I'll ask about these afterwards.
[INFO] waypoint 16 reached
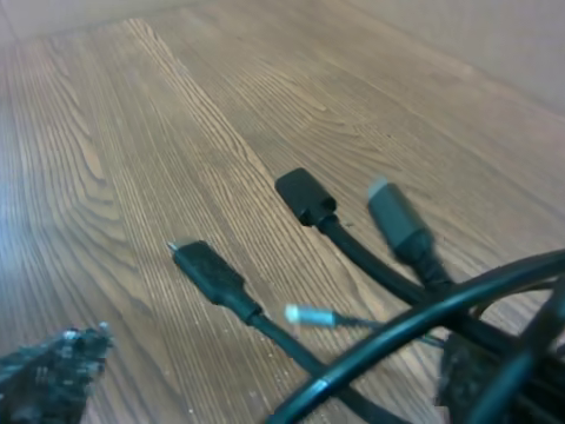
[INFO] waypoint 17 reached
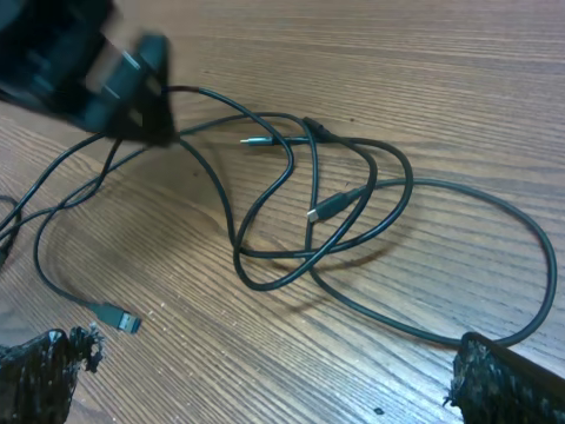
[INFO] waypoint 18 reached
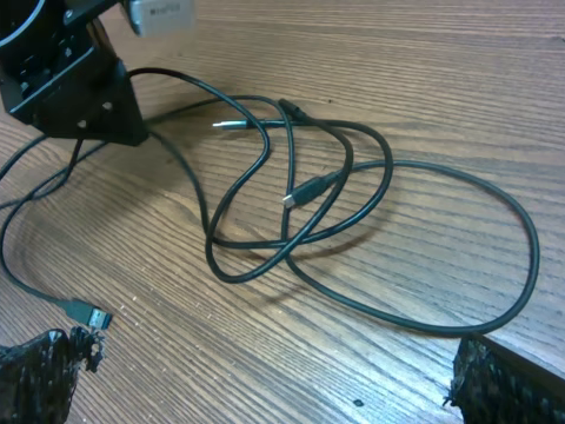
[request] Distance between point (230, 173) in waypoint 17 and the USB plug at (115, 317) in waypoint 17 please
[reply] I get 150 mm.
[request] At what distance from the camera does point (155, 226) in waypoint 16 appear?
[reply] 361 mm from the camera.
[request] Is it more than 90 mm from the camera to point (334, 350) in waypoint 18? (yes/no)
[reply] Yes.
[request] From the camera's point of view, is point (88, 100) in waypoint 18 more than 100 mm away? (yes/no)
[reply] Yes.
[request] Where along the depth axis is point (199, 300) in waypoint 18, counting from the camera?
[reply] Approximately 257 mm.
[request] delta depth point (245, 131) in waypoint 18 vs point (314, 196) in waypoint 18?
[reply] I'd say 57 mm.
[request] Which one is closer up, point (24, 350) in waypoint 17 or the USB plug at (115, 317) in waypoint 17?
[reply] Point (24, 350) in waypoint 17 is the nearer one.
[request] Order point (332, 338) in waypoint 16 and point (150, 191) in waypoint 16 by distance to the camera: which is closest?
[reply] Point (332, 338) in waypoint 16 is closer.
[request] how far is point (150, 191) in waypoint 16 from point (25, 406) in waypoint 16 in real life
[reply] They're about 346 mm apart.
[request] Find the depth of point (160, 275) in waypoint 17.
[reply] It's roughly 304 mm from the lens.
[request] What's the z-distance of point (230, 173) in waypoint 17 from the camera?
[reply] 339 mm or so.
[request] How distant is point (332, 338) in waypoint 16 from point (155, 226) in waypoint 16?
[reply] It's about 192 mm.
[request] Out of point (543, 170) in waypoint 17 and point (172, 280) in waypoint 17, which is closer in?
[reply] Point (543, 170) in waypoint 17 is the nearer one.
